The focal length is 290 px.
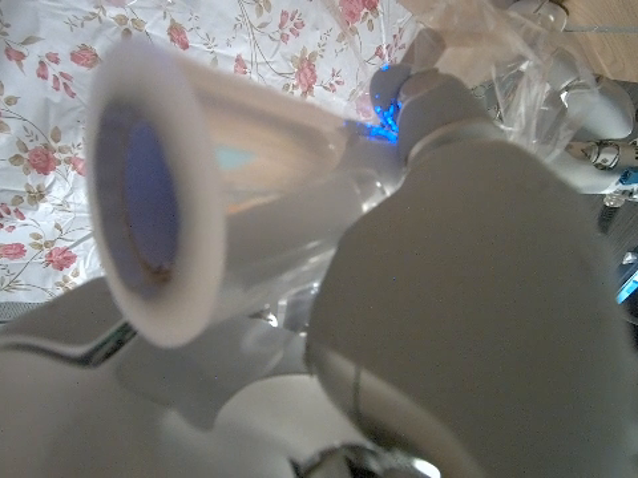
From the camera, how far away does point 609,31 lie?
536mm

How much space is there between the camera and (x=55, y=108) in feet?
1.655

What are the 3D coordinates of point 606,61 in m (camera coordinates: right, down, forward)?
(0.535, -0.307, 0.633)

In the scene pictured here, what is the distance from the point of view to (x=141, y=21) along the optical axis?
1.709 feet

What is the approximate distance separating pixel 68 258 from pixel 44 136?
0.888 ft

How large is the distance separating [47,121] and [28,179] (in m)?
0.117

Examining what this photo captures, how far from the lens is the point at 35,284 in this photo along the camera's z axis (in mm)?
635

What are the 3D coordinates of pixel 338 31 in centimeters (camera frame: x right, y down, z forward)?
(3.8, -43.2, 68.8)

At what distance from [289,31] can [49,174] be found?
1.848 feet

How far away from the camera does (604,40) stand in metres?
0.572

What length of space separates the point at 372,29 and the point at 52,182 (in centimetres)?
77.0

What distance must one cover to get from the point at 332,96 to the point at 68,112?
57.0 cm

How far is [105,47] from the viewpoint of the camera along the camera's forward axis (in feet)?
1.667

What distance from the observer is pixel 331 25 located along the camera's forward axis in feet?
2.211

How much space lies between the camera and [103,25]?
49.4 cm

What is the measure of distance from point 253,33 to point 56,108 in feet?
1.323

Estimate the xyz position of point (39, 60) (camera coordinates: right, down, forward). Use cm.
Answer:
(-48.5, -28.6, 46.7)

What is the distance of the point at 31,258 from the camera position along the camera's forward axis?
1.979 feet
